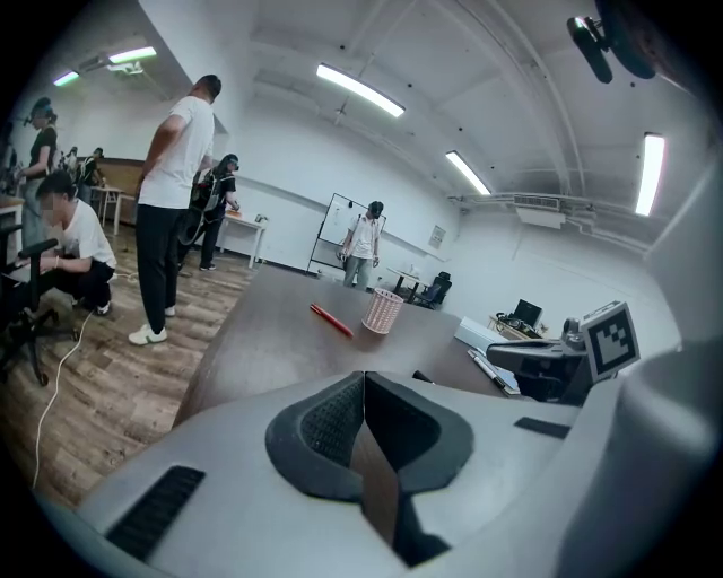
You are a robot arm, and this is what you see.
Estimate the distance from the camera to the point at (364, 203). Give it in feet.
10.9 feet
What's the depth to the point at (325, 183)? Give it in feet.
9.6 feet
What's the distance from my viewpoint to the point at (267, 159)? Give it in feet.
7.9 feet
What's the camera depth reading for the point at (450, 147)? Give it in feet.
7.9 feet
